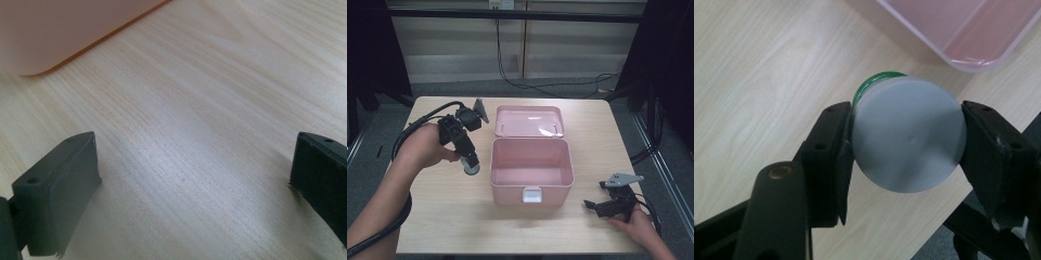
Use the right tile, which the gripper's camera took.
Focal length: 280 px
(1) 2 cm: is the grey lid at pixel x=907, y=133 wider than that? (Y/N)
Solution: Y
(2) Looking at this photo, what's the depth of the grey lid at pixel x=907, y=133? In cm, please.
Solution: 9.4
